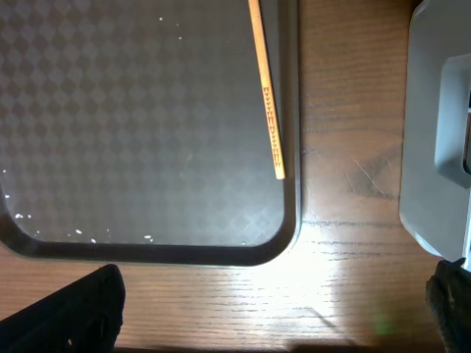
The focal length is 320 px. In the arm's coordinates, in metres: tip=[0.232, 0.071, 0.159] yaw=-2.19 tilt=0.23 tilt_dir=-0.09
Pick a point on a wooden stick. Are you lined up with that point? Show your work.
Wooden stick: at (264, 50)
Going straight down, the gripper lands at: (297, 171)
Offset right in the picture: about -0.026 m
Offset up in the picture: about 0.092 m
Picture right, in the arm's axes = (cos(yaw), sin(yaw)) = (cos(-2.19), sin(-2.19)) = (-0.580, -0.814)
Picture up, in the arm's axes = (-sin(yaw), cos(yaw)) = (0.814, -0.580)
Move = offset right * picture right + offset up * picture up = -0.026 * (-0.580, -0.814) + 0.092 * (0.814, -0.580) = (0.090, -0.032) m
Target = tip + move = (0.232, 0.071) + (0.090, -0.032) = (0.322, 0.039) m
Length of the move = sqrt(0.090^2 + (-0.032)^2) = 0.096 m
Lined up (within 0.02 m)? 0.096 >= 0.02, so no
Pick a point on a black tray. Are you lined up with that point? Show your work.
Black tray: at (113, 126)
Going straight down, the gripper lands at: (297, 171)
Offset right in the picture: about -0.157 m
Offset up in the picture: about 0.034 m
Picture right, in the arm's axes = (cos(yaw), sin(yaw)) = (cos(-2.19), sin(-2.19)) = (-0.580, -0.814)
Picture up, in the arm's axes = (-sin(yaw), cos(yaw)) = (0.814, -0.580)
Move = offset right * picture right + offset up * picture up = -0.157 * (-0.580, -0.814) + 0.034 * (0.814, -0.580) = (0.119, 0.108) m
Target = tip + move = (0.232, 0.071) + (0.119, 0.108) = (0.351, 0.179) m
Length of the move = sqrt(0.119^2 + 0.108^2) = 0.161 m
Lined up (within 0.02 m)? 0.161 >= 0.02, so no
